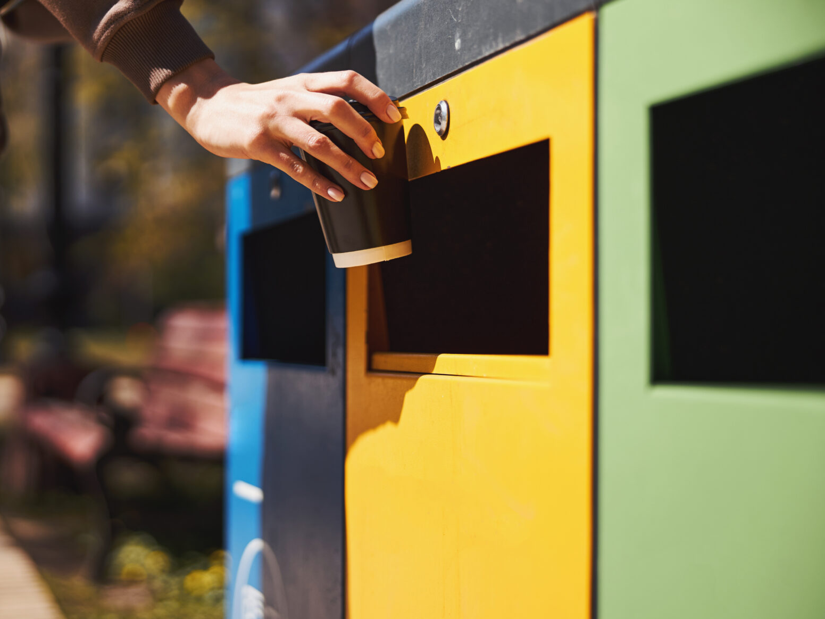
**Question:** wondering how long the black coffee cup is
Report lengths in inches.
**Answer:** I make the black coffee cup about 3.9 in.

